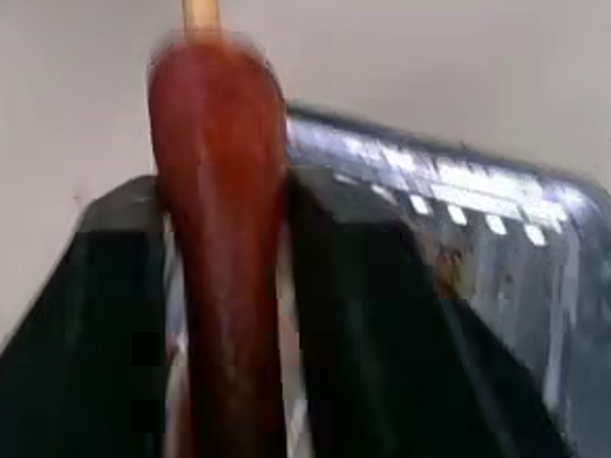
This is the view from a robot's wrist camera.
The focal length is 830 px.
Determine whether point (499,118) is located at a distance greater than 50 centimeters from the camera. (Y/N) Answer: N
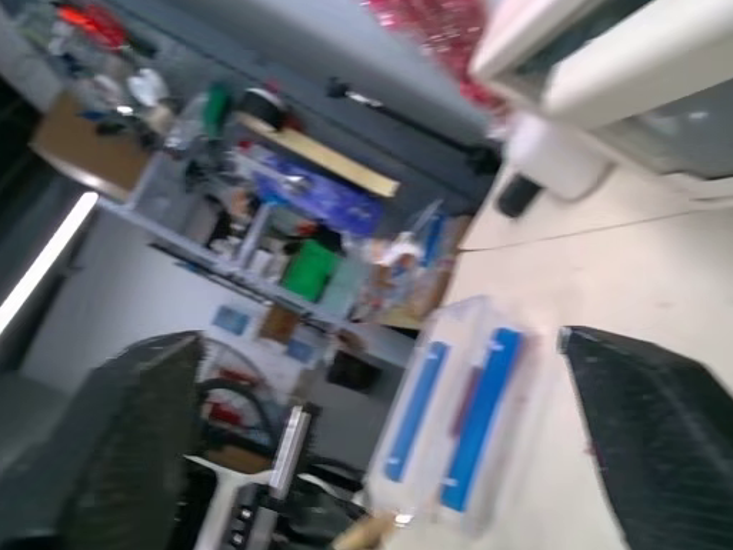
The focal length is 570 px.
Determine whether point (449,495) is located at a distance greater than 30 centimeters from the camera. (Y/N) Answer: Y
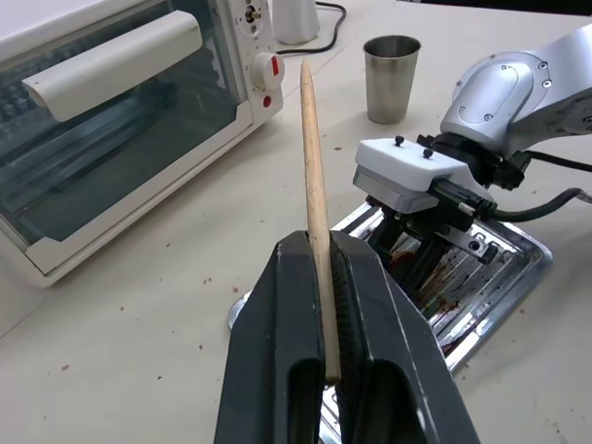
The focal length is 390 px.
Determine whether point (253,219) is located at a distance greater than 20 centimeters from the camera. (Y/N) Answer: Y
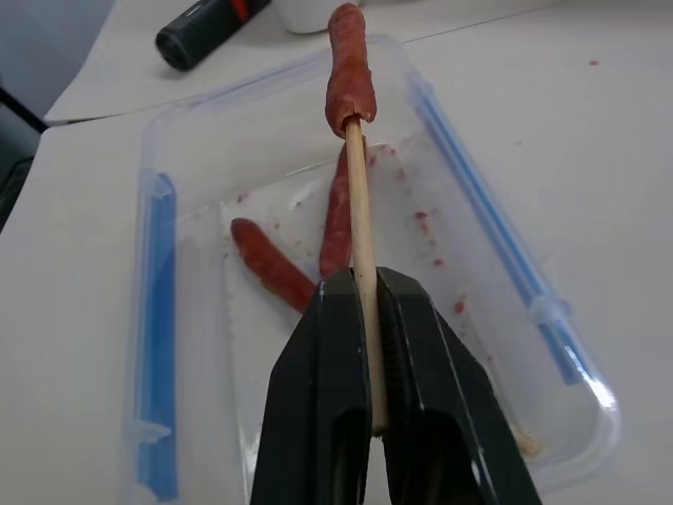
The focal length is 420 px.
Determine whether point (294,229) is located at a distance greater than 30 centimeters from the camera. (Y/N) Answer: N
